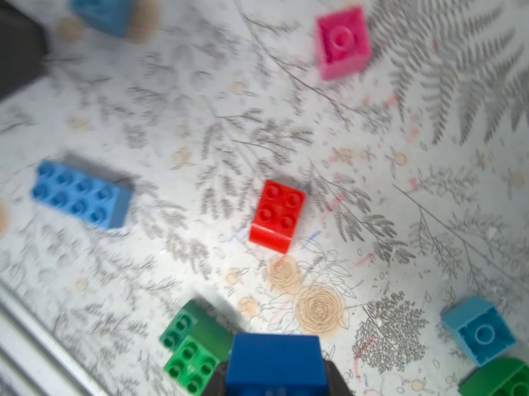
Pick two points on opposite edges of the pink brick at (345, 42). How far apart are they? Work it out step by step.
Actual span ~ 3.5 cm
Edge pixels: (316, 48), (368, 38)
Span in pixels = sqrt((368 - 316)**2 + (48 - 38)**2) = 53 px
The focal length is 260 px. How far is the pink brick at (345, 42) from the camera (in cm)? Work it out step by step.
Distance = focal length * actual span / span in pixels = 260 * 3.5 / 53 = 17.2 cm
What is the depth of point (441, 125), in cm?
19.4
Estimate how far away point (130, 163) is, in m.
0.209
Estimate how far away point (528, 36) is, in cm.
18.6
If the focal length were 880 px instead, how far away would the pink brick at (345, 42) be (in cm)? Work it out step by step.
Distance = focal length * actual span / span in pixels = 880 * 3.5 / 53 = 58.1 cm
